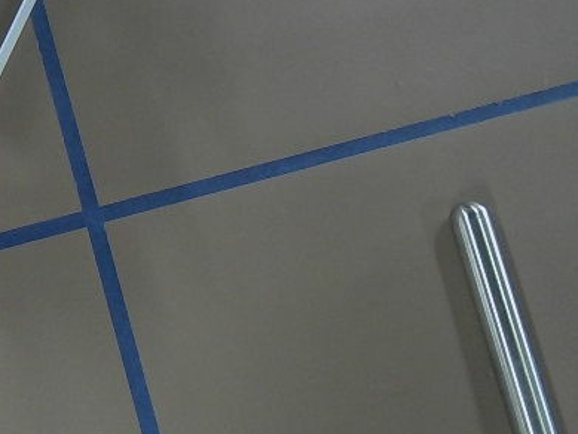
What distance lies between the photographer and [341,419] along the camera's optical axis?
41.5 centimetres

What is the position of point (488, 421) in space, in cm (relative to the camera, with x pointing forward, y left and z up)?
(42.7, -12.3, -12.6)

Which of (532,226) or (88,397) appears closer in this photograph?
(88,397)

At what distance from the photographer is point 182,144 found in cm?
42.4

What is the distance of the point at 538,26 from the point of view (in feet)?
1.535

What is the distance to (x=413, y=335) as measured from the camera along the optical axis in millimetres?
428

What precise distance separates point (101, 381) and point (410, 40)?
287mm

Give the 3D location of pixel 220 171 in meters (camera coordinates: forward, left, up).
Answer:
(0.425, 0.042, 0.028)

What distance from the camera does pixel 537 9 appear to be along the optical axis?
1.540 ft

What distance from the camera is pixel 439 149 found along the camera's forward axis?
0.447 metres

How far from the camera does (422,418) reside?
0.422 m

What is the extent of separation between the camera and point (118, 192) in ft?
1.361

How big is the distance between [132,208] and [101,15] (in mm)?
122

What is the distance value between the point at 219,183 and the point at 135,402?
0.139 m

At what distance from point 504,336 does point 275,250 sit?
0.149 meters

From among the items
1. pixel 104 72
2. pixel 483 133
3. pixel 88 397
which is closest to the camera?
pixel 88 397

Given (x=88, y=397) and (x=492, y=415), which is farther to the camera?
(x=492, y=415)

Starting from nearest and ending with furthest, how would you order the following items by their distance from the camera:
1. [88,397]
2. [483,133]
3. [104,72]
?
[88,397], [104,72], [483,133]

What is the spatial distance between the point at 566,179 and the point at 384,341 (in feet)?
0.531

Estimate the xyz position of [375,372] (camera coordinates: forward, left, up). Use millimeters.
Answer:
(422, -53, -95)

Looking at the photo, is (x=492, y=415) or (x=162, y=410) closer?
(x=162, y=410)

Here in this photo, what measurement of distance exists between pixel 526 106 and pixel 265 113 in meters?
0.173

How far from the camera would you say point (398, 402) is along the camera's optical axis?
0.421 metres
